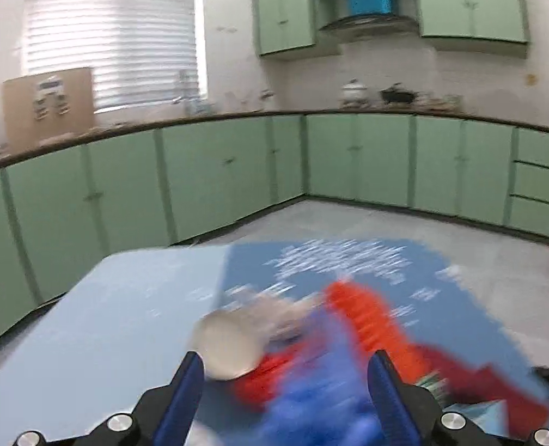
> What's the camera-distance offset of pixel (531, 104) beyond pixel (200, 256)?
About 1.32 meters.
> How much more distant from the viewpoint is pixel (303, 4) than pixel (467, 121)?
About 0.57 meters.
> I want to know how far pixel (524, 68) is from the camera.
About 1.82 meters.
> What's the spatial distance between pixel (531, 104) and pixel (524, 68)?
About 0.29 meters.
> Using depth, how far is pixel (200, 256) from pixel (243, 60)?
About 2.70 meters.
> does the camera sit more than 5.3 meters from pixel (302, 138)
No.
